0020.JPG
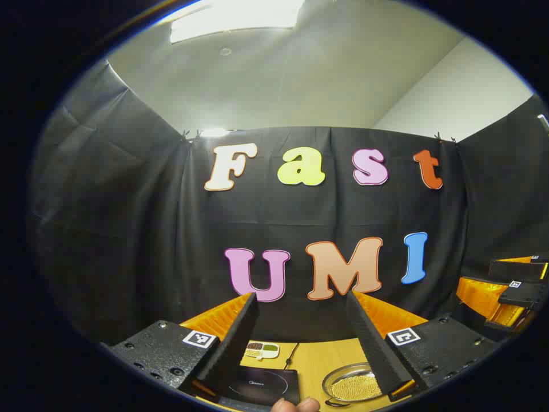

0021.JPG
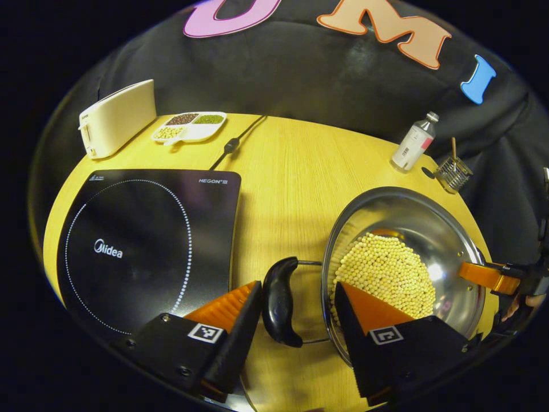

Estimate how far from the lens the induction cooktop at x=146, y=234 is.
roughly 143 millimetres
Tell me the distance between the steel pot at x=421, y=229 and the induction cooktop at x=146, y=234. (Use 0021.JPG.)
roughly 328 millimetres
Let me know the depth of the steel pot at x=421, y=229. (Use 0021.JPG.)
roughly 190 millimetres
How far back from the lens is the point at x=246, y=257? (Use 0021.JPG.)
roughly 196 millimetres
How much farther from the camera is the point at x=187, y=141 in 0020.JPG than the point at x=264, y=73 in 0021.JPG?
693 millimetres
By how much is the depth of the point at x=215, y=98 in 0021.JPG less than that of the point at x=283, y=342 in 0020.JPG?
268 millimetres
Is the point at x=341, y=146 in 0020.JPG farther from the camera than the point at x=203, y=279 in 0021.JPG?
yes
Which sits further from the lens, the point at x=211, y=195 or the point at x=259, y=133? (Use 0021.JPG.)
the point at x=259, y=133
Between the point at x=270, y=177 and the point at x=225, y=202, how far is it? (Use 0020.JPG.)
roughly 248 millimetres
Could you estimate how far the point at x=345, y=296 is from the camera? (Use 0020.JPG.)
roughly 659 millimetres
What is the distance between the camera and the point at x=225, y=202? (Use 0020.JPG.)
roughly 848 millimetres
